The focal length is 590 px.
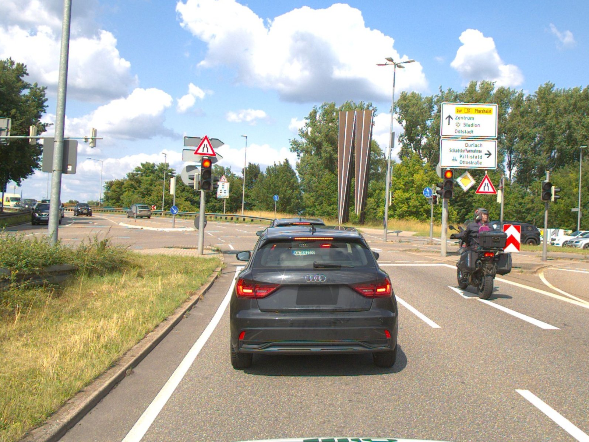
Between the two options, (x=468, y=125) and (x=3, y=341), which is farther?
(x=468, y=125)

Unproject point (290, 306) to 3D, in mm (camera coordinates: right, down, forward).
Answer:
(-40, 790, 5757)

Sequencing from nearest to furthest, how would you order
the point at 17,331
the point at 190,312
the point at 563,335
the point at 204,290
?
the point at 17,331 < the point at 563,335 < the point at 190,312 < the point at 204,290

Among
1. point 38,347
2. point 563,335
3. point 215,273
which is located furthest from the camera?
point 215,273

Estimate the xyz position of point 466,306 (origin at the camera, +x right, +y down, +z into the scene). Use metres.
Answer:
(3.01, 1.42, 10.26)

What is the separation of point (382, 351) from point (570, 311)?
18.8 ft

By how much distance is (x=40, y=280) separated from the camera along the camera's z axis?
9614 millimetres

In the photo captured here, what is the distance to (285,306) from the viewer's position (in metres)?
5.74

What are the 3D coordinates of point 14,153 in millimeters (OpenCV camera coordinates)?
(-20336, -4718, 44094)

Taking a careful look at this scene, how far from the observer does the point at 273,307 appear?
5686 millimetres

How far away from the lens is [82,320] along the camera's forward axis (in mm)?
7620

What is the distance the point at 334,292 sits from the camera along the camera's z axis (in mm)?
5706

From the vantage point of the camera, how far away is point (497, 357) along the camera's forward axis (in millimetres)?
6584

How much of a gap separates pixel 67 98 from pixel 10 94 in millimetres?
38658

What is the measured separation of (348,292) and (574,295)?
826 centimetres

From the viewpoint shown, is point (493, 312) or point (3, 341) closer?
point (3, 341)

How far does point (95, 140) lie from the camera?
3908 cm

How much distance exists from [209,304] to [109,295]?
170cm

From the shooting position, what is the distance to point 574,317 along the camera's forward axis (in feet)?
30.7

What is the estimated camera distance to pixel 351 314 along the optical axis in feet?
18.8

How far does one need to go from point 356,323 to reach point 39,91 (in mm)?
56363

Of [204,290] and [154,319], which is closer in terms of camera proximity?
[154,319]

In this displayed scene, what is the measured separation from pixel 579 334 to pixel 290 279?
15.2 feet
